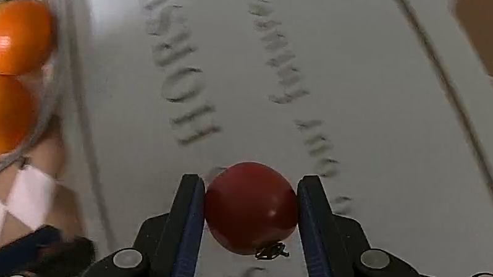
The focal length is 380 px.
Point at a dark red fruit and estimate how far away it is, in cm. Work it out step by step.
Position in the image: (250, 203)
Edges: (222, 172), (277, 244)
Size in the image = sqrt((277 - 222)**2 + (244 - 172)**2) = 91 px
Actual size ~ 2.9 cm
Distance from the camera = focal length * actual size / size in the image = 380 * 2.9 / 91 = 12.1 cm
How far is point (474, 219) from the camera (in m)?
0.155
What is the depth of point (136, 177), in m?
0.233
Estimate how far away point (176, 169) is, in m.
0.223
